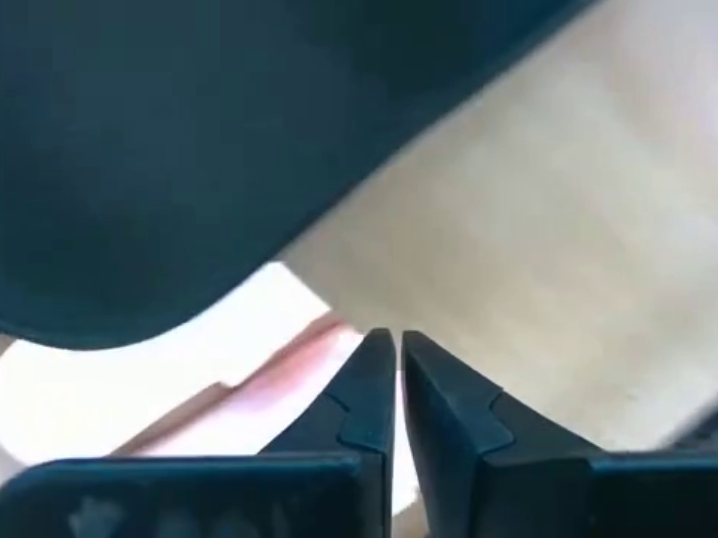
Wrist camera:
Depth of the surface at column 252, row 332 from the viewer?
27.0 centimetres
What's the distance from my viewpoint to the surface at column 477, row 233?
25.5 centimetres
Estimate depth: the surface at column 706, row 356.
26.3 centimetres
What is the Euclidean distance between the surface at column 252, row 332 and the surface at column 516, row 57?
19.5 centimetres
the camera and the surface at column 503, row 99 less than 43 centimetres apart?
Yes
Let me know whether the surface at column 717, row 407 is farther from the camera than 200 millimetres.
Yes
